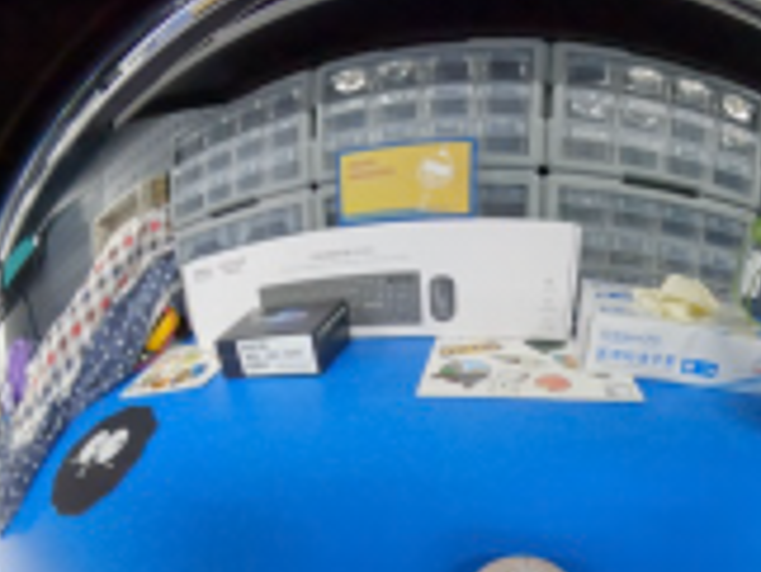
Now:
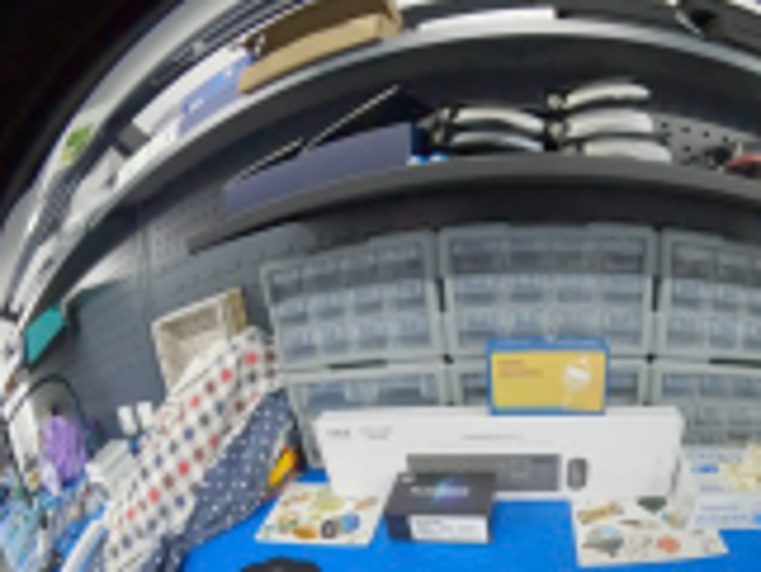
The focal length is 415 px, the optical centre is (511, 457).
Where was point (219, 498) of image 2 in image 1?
[100, 359]
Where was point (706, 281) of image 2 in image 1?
[612, 92]
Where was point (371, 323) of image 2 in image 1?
[249, 165]
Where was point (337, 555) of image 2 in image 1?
[173, 398]
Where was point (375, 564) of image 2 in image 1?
[201, 405]
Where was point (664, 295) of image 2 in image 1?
[556, 101]
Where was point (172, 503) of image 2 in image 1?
[63, 366]
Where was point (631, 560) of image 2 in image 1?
[493, 393]
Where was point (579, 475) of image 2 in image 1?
[444, 300]
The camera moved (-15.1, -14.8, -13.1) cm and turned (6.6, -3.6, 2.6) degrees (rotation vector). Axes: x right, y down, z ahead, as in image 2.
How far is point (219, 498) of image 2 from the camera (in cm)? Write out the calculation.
Match in image 1: (100, 359)
Lens distortion: too large to triangulate
Depth ≈ 55.6 cm
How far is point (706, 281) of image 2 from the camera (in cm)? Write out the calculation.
Match in image 1: (612, 92)
Lens distortion: too large to triangulate
Depth ≈ 49.1 cm
